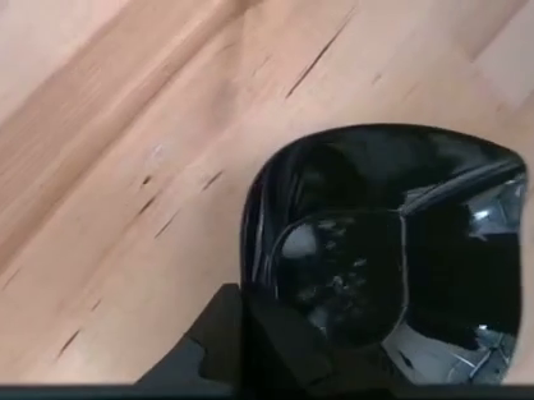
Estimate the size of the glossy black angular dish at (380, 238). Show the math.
Physical size ≈ 6.8 cm
Edge pixels: (377, 354), (386, 125)
Apparent size = sqrt((386 - 377)^2 + (354 - 125)^2) = 229 px
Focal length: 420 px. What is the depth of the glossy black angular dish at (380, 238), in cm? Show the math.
Depth = focal length * physical size / apparent size = 420 * 6.8 / 229 = 12.5 cm
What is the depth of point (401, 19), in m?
0.13
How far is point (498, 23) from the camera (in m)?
0.14
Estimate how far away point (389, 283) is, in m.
0.12
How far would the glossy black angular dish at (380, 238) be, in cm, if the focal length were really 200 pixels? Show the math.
Depth = focal length * physical size / apparent size = 200 * 6.8 / 229 = 5.9 cm
